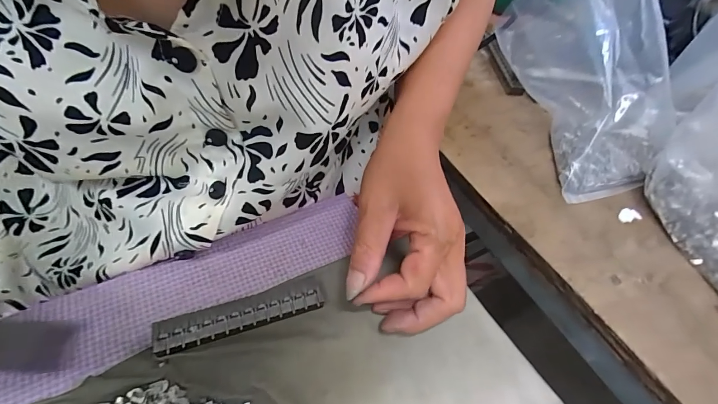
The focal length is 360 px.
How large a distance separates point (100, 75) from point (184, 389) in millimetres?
170

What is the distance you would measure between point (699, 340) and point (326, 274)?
0.245m

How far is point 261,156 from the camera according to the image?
22.1 cm

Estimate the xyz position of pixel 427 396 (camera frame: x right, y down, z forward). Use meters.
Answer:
(0.041, 0.115, 0.214)

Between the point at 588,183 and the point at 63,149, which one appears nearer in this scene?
the point at 63,149

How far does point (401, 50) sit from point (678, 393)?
0.266 m

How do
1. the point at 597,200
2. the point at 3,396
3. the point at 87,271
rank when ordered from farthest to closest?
1. the point at 597,200
2. the point at 87,271
3. the point at 3,396

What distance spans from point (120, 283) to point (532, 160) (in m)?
0.335

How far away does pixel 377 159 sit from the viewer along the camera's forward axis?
9.20 inches

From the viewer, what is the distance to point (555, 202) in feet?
0.952

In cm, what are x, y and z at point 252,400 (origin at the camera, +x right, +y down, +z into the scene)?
(-5.8, 10.8, 19.7)

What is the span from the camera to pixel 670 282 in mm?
258

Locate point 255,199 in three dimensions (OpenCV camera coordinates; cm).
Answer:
(-6.4, -0.2, 22.2)

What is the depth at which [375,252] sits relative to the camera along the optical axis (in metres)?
0.216

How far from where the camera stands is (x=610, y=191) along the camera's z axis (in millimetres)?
306

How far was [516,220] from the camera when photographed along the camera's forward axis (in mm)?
276

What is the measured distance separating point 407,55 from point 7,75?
0.718 feet

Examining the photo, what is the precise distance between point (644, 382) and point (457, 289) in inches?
5.08

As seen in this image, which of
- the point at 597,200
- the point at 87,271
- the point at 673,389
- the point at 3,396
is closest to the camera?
the point at 3,396

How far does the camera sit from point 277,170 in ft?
0.706

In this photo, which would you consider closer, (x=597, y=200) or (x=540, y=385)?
(x=540, y=385)

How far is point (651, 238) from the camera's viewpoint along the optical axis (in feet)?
0.924

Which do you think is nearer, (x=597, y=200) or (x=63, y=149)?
(x=63, y=149)
